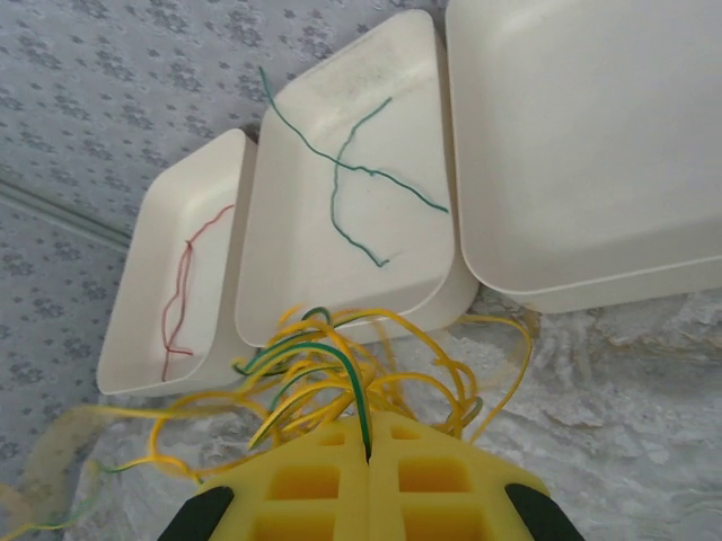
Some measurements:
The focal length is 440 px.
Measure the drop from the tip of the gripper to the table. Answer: 10.9 inches
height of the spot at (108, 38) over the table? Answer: 9.6 inches
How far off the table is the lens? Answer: 14.1 inches
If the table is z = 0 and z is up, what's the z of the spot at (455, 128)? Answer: 3.1 inches
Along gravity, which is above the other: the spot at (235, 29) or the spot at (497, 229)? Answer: the spot at (235, 29)
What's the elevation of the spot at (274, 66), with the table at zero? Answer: 3.7 inches
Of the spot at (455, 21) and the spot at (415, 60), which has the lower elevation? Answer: the spot at (415, 60)
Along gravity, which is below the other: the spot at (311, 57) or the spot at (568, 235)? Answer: the spot at (568, 235)
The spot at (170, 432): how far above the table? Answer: 0.0 inches
